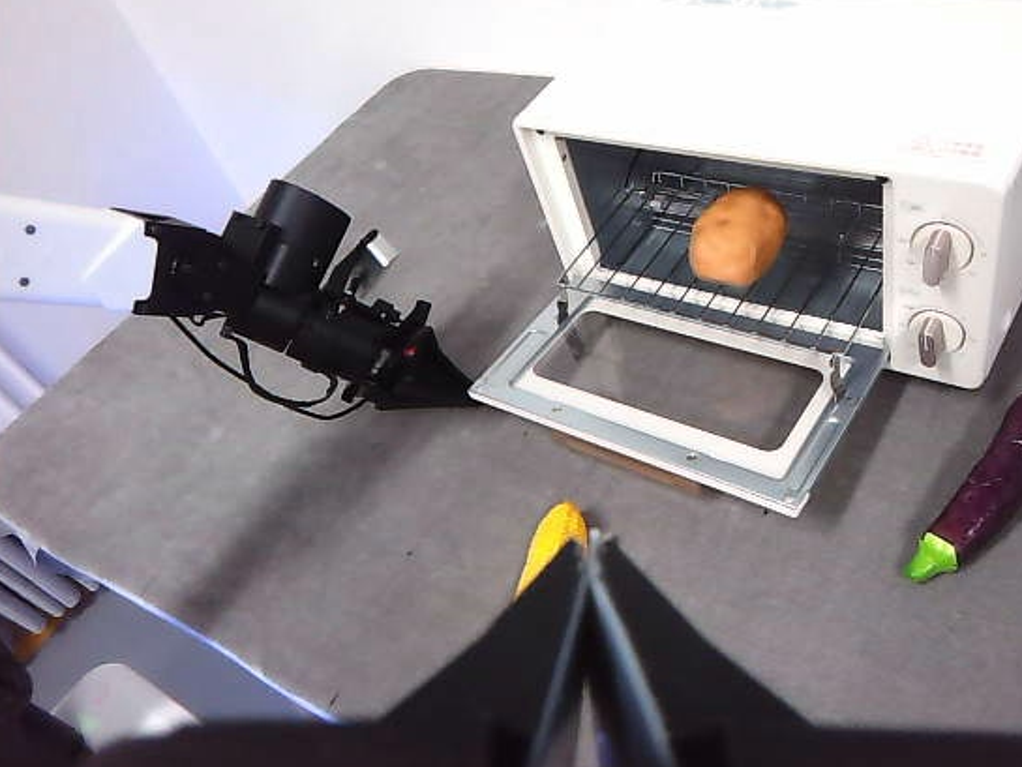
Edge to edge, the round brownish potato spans 2.5 inches.
